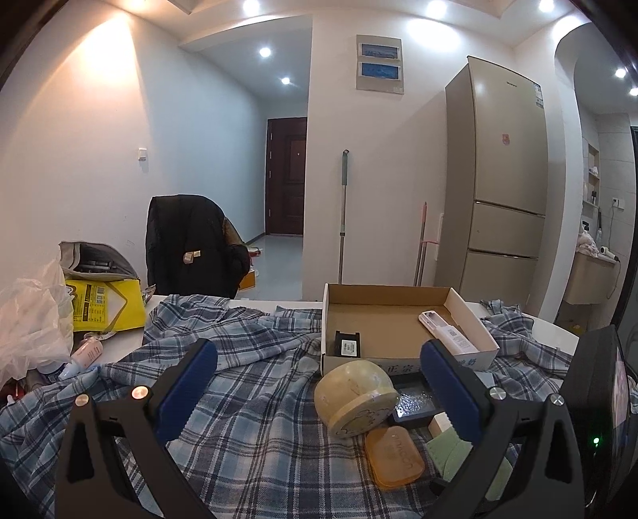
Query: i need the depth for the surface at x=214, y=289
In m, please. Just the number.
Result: 1.32
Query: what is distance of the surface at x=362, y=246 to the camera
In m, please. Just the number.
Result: 1.64
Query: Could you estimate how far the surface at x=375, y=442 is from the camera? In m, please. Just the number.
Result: 0.17
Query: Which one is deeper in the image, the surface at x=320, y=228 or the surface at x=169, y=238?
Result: surface at x=320, y=228
